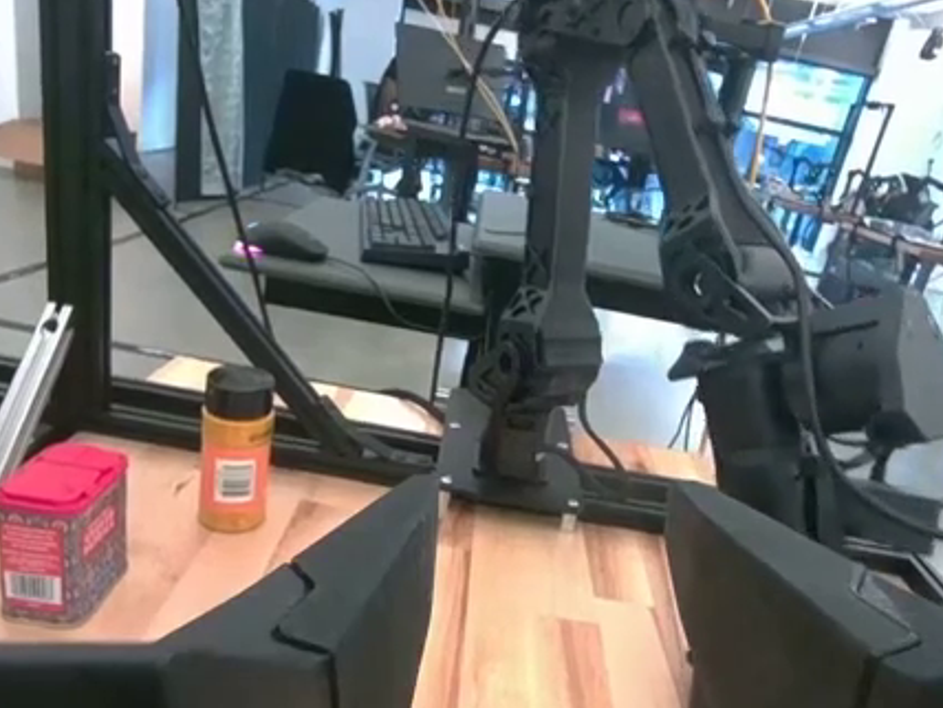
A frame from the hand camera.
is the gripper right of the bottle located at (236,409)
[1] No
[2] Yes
2

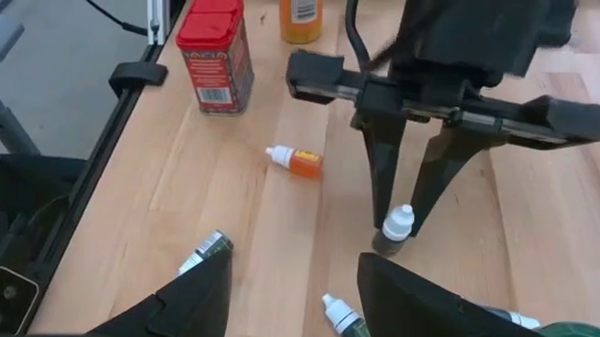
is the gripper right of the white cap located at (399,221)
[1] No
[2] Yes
1

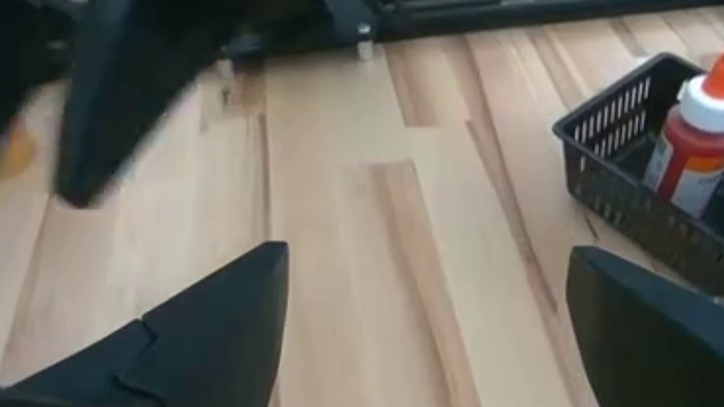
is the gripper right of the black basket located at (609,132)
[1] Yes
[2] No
2

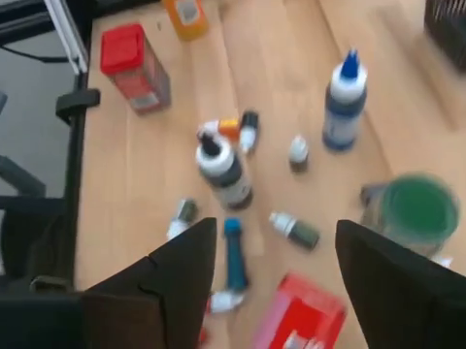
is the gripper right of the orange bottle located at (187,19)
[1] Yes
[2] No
1

